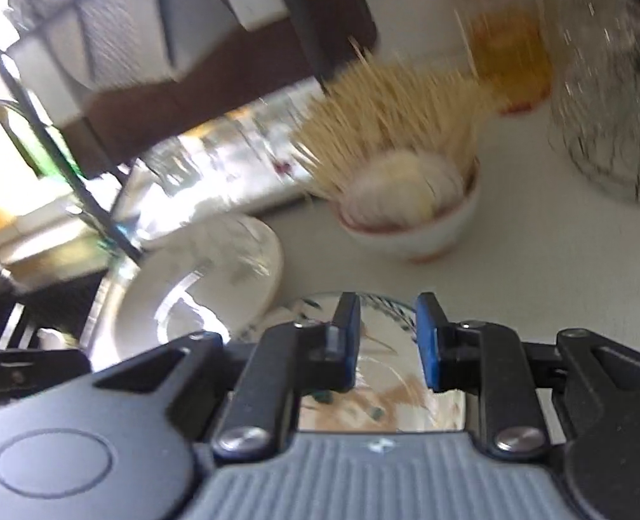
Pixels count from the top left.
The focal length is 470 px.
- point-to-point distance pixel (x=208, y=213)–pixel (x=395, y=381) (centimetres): 32.7
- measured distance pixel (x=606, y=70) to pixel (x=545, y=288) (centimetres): 17.0
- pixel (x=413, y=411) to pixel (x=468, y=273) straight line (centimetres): 12.5
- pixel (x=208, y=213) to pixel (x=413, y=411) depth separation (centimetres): 25.7
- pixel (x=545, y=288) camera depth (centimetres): 30.7
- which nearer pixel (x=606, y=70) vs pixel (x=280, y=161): pixel (x=606, y=70)
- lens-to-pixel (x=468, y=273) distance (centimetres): 34.6
